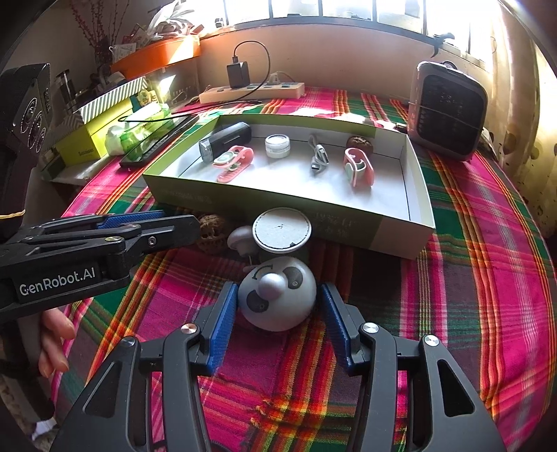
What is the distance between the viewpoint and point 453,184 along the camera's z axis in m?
0.188

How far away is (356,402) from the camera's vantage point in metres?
0.082

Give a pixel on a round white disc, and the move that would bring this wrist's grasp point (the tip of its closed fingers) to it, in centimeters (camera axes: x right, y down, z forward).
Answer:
(282,229), offset (0.2, -3.8, -0.8)

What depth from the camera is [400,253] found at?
0.130m

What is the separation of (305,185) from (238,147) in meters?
0.082

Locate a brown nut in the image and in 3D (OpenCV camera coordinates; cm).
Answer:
[360,143], at (8.6, -9.3, 19.7)

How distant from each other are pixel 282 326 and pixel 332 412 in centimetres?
5.8

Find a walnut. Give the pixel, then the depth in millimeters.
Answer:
[212, 231], 136 millimeters

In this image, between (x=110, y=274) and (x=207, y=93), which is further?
(x=207, y=93)

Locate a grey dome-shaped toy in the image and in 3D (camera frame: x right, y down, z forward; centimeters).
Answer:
[276, 299], at (0.0, 3.4, 10.7)

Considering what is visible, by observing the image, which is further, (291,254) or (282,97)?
(282,97)

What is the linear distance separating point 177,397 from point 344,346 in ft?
0.202

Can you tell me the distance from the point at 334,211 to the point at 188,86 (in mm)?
651

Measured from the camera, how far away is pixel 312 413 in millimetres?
81

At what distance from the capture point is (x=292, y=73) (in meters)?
0.471

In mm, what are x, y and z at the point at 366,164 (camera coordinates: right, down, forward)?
(85, -66, 185)

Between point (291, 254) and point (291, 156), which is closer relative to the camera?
point (291, 254)

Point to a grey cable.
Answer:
(319,155)

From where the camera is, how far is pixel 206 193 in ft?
0.513

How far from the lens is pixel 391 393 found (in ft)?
0.141

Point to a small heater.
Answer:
[446,112]

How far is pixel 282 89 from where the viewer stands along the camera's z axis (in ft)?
1.244

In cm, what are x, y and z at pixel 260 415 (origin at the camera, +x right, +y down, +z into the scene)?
(-0.8, 9.6, 8.2)
